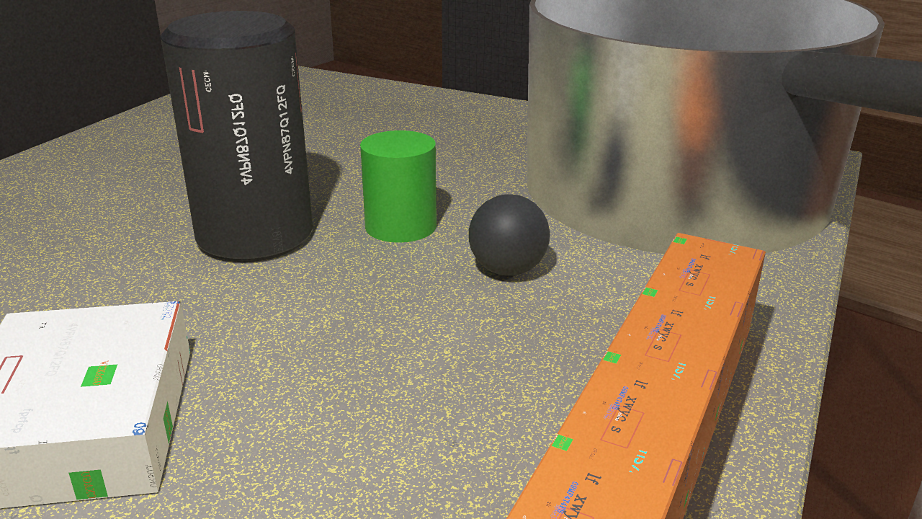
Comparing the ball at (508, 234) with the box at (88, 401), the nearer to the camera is the box.
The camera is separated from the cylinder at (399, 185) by 46.0 centimeters.
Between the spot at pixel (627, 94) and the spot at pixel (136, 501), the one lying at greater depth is the spot at pixel (627, 94).
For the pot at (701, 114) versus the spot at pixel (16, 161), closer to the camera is the pot at (701, 114).
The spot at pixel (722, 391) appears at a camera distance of 33.0 centimeters.
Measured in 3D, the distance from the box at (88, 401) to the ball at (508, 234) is 20.6 centimeters.
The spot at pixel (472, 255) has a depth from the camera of 46.4 centimeters.
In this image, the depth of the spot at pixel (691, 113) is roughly 42.3 centimeters.
